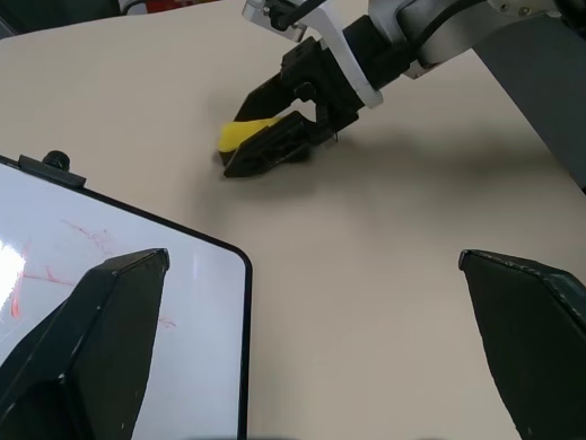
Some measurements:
(1) How far does the camera sit from pixel x=363, y=213? I need it in inches. Digits only.
Solution: 12.9
(2) quick check: pixel x=149, y=269 or the eraser at x=247, y=132 closer to cam?
Solution: pixel x=149, y=269
(3) Out of pixel x=333, y=53 and pixel x=259, y=185, which is closer in?
Solution: pixel x=333, y=53
(4) the depth at pixel x=492, y=17? I need it in inches. Digits only.
Solution: 11.4
(5) Distance of pixel x=257, y=143 from the lens? I need it in inches. Digits only.
Solution: 13.3
(6) What distance is there between pixel x=333, y=53 and the eraser at x=247, y=132? I need it in inches. Digits only.
Solution: 3.5
